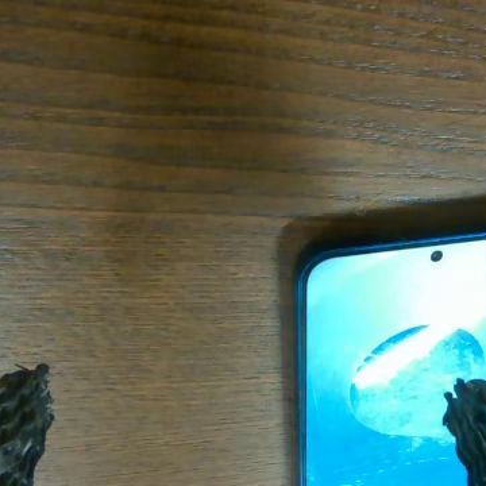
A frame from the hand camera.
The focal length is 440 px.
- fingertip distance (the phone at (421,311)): 58 mm.
